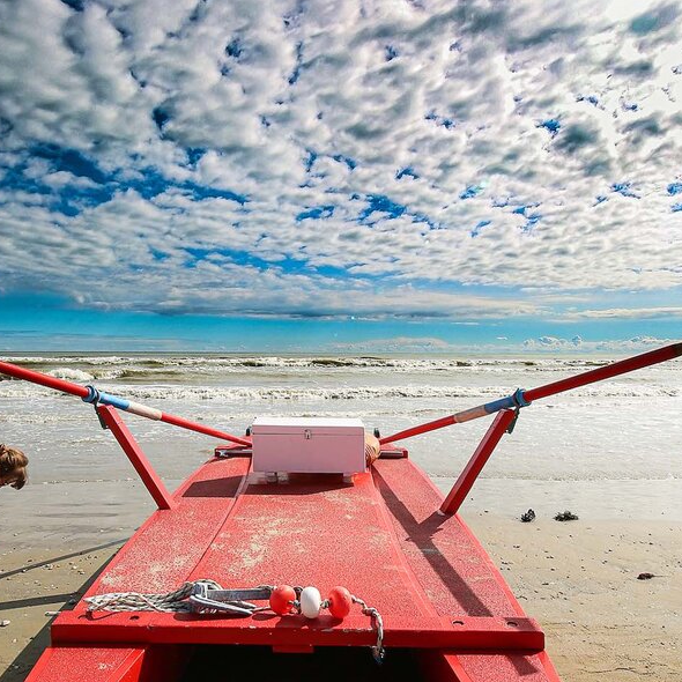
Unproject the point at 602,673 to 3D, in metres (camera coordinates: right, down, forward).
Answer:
(1.44, 1.84, 3.20)

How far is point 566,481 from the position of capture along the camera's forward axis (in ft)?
25.6

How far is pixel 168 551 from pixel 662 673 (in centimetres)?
284

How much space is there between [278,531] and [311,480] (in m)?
1.36

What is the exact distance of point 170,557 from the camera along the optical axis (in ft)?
10.5

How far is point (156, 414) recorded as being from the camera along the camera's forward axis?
479 cm

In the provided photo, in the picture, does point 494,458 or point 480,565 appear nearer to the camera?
point 480,565

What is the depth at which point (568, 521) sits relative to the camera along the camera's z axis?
604 cm

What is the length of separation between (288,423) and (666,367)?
35.3 meters

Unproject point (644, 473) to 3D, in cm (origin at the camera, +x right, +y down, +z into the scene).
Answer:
(416, 185, 828)

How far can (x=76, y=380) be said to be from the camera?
25245mm

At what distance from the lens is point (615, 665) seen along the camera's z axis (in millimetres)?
3296

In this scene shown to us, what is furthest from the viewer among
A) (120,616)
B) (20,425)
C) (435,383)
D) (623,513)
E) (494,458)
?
(435,383)

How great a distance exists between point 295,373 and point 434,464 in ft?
71.5

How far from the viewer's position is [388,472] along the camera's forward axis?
18.3ft

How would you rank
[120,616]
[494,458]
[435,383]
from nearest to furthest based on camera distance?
[120,616] < [494,458] < [435,383]

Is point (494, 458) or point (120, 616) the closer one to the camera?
point (120, 616)

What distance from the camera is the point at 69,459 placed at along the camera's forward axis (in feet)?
27.9

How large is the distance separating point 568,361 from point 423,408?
3197 cm

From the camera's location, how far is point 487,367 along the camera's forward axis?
123 ft

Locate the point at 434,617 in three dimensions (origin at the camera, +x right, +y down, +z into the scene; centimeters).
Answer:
(39, 118, 243)

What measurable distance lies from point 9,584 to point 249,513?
2.01 meters

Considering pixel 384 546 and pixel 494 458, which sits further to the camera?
pixel 494 458
